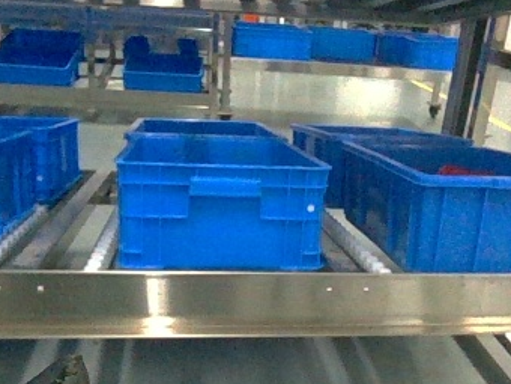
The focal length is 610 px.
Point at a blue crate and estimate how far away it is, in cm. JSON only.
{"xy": [209, 202], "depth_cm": 92.0}
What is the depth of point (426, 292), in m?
0.94
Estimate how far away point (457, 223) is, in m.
0.95
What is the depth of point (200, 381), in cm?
128.2
